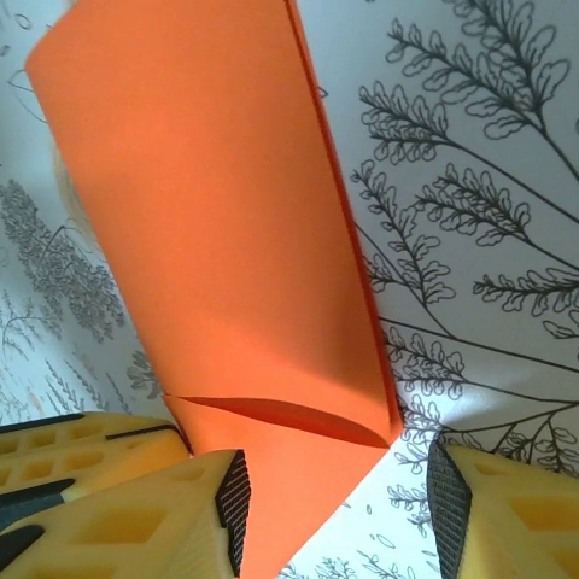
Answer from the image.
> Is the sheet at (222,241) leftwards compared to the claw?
Yes.
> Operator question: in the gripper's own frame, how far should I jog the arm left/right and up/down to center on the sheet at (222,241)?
Left: 1.0 inches / up: 1.4 inches.
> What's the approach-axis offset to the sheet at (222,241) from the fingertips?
1.3 inches.
